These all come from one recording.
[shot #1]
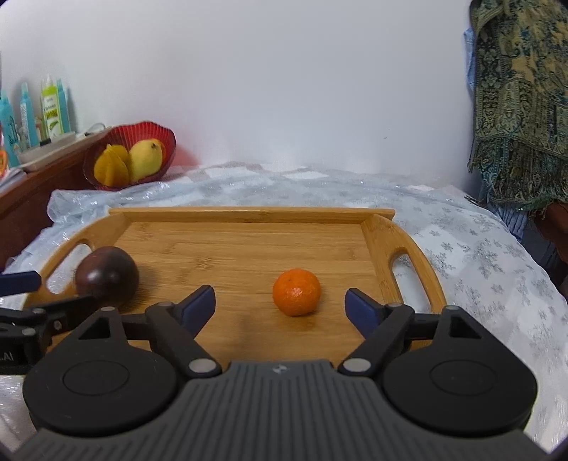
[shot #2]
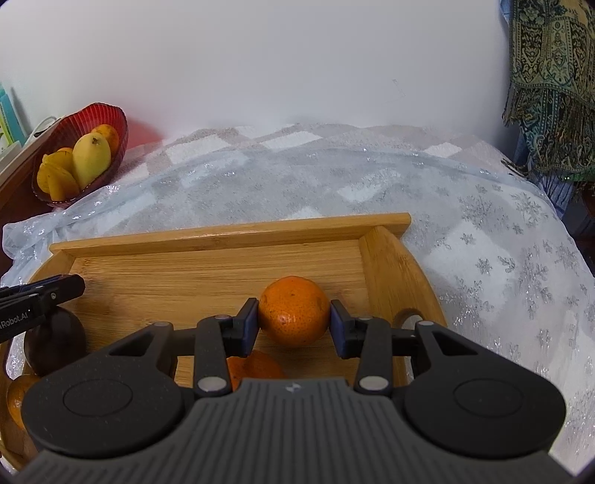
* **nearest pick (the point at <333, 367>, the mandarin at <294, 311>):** the mandarin at <294, 311>
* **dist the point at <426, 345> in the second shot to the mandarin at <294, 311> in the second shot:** 6 cm
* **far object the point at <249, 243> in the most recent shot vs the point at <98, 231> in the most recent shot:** the point at <98, 231> in the most recent shot
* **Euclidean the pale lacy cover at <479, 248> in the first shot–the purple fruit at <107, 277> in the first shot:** 42 cm
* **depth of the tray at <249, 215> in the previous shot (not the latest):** 31 cm
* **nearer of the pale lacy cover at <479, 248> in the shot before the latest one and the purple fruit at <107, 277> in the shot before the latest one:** the purple fruit
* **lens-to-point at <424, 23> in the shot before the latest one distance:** 40 cm
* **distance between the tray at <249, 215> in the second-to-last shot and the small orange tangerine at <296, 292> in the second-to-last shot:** 15 cm
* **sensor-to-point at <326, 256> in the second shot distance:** 21 cm
